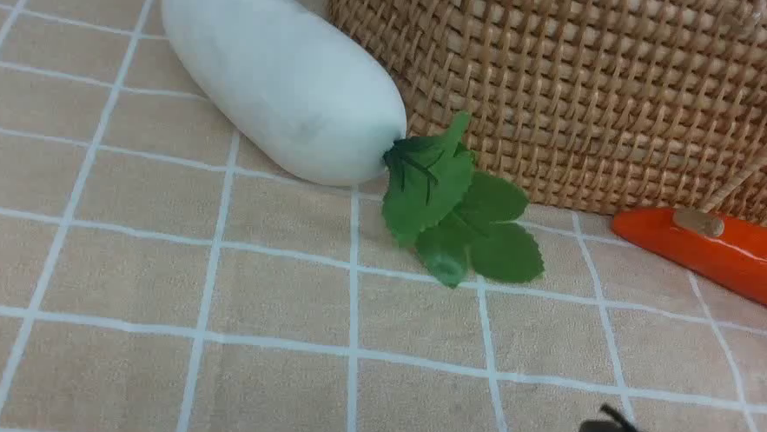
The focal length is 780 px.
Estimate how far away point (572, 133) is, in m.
0.305
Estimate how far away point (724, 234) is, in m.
0.336
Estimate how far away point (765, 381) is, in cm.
31.7
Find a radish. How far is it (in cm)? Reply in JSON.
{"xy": [289, 78], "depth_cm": 28.2}
